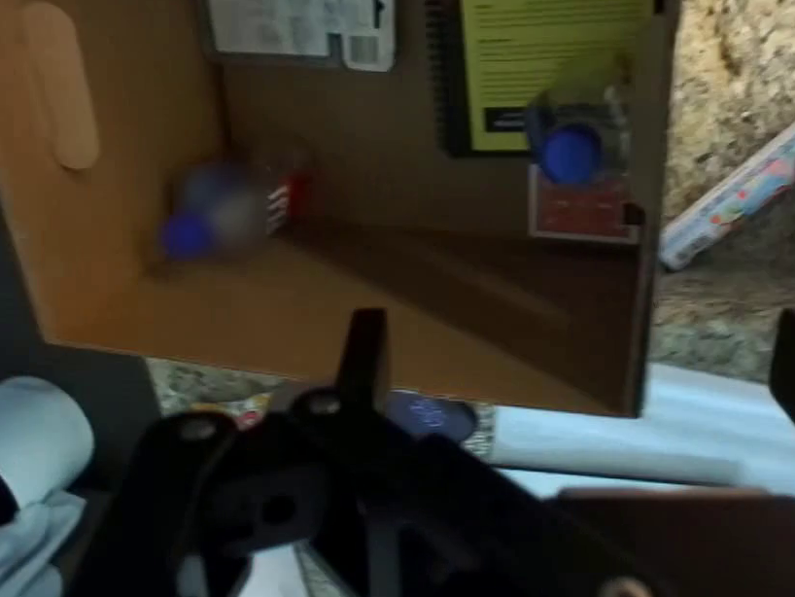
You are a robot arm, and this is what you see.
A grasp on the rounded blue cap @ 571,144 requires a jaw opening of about three centimetres.
